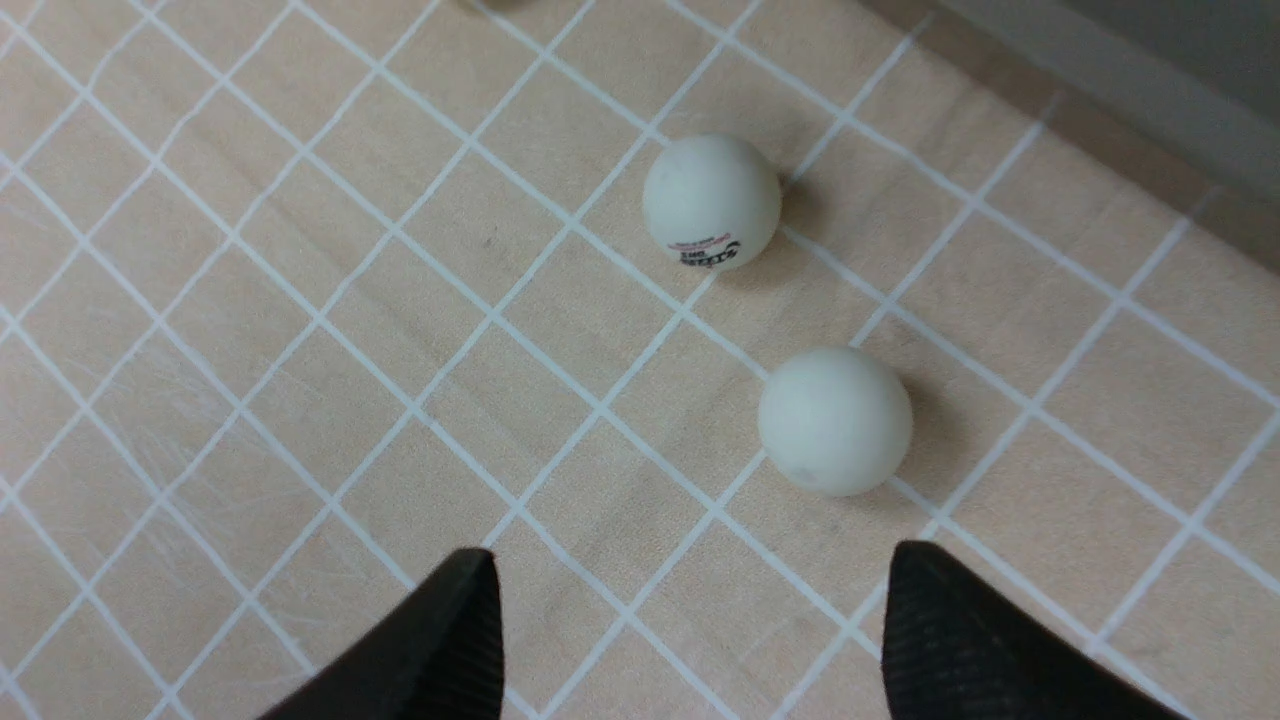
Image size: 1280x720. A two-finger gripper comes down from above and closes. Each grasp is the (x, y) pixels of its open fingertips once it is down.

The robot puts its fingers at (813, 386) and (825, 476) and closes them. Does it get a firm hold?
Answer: No

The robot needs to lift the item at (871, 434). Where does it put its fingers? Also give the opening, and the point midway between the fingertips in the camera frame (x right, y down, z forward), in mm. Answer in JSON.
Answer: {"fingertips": [[727, 448], [949, 410]], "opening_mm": 61, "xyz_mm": [49, 15, 251]}

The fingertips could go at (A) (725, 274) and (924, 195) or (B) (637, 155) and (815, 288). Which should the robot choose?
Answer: B

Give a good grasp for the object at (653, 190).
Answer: [[627, 261], [815, 183]]

